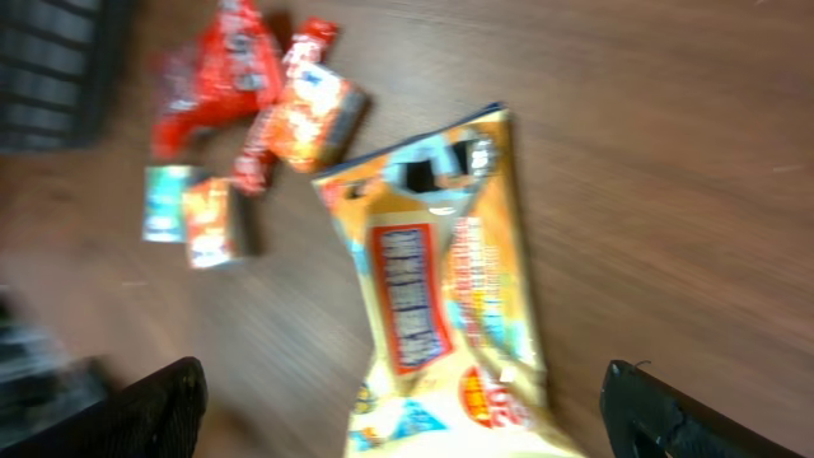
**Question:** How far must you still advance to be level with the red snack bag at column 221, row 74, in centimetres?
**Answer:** 29.3

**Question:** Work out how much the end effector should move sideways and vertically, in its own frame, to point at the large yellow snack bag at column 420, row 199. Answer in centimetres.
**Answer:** right 1.0, then down 2.1

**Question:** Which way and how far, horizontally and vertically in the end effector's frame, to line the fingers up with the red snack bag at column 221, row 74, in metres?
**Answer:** left 0.154, then up 0.046

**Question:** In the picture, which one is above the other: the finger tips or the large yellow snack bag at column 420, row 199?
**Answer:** the large yellow snack bag at column 420, row 199

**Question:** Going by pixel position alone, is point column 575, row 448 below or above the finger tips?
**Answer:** below

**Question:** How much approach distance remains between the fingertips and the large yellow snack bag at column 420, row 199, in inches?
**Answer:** 6.8

